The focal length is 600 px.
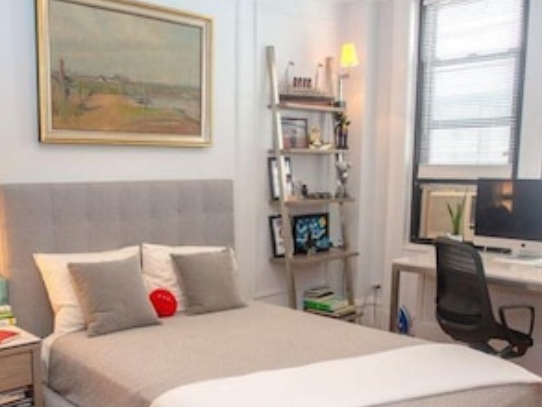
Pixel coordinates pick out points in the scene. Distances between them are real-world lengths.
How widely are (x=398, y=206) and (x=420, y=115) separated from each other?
68 centimetres

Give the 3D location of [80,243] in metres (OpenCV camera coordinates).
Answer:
(-1.04, 0.22, 3.20)

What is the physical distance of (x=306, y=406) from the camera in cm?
198

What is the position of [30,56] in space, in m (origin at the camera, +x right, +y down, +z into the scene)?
(-1.23, -0.74, 3.08)

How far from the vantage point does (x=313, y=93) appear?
174 inches

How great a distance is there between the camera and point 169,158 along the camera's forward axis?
3.72 metres

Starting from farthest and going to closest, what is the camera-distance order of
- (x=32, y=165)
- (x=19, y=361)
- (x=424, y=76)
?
1. (x=424, y=76)
2. (x=32, y=165)
3. (x=19, y=361)

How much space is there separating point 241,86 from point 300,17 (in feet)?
2.51

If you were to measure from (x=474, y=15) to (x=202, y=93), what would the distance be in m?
1.99

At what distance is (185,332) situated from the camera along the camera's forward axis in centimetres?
286

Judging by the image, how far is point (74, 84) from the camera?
3.23 m

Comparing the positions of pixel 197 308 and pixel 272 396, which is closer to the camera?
pixel 272 396

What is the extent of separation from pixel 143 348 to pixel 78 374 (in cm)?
31

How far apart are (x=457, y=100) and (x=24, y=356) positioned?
3.37m

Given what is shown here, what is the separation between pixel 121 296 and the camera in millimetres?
2889

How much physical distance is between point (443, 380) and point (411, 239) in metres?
2.45

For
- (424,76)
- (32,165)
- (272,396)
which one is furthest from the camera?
(424,76)

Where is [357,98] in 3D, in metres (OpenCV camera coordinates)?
(0.64, -0.77, 4.76)

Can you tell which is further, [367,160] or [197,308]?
[367,160]

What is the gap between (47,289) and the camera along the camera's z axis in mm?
3003

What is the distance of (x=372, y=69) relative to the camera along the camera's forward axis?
4774 millimetres

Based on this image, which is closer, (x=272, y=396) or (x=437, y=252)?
(x=272, y=396)

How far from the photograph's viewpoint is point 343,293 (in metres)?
4.88
